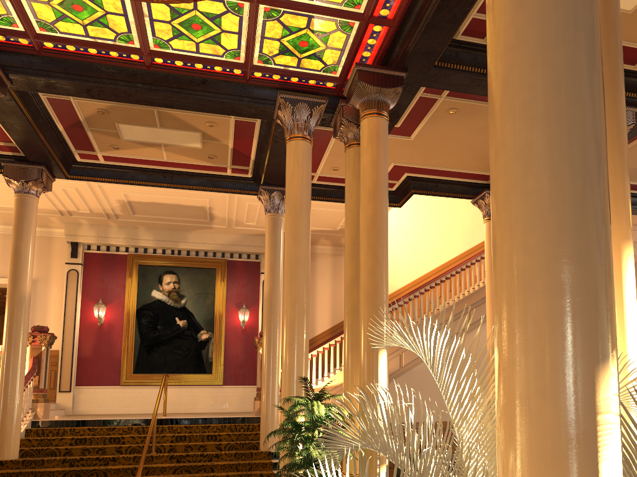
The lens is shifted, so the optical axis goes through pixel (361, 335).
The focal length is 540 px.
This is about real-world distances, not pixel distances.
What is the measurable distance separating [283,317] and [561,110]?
5.73 m

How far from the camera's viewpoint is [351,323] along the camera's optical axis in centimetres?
718

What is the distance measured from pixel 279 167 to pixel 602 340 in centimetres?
874

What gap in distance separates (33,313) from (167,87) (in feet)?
30.0

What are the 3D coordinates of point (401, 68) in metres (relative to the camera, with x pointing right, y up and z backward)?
(0.45, 3.27, -6.64)

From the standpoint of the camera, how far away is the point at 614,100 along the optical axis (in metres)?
2.64

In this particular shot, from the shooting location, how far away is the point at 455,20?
19.0ft

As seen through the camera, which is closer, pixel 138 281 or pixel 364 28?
pixel 364 28

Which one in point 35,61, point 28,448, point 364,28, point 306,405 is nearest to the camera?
point 306,405

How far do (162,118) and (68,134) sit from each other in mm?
1777

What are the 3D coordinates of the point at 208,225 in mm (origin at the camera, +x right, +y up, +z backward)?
(-3951, 2805, -13824)

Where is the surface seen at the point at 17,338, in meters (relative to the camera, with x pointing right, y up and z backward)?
(-5.70, -0.06, -8.98)

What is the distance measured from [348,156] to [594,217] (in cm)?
640

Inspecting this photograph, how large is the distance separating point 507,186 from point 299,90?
22.1 ft

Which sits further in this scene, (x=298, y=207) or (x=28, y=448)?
(x=28, y=448)

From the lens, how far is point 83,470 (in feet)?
28.5

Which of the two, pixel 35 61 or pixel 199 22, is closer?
pixel 199 22

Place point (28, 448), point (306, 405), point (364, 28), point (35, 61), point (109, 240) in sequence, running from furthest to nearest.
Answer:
point (109, 240) → point (28, 448) → point (35, 61) → point (364, 28) → point (306, 405)

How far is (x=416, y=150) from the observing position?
9.52 metres

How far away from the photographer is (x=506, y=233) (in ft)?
5.26

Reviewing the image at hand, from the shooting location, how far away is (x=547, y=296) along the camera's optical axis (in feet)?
4.92

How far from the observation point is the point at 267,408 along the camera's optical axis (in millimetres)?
9883

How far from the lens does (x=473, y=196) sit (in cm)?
1103
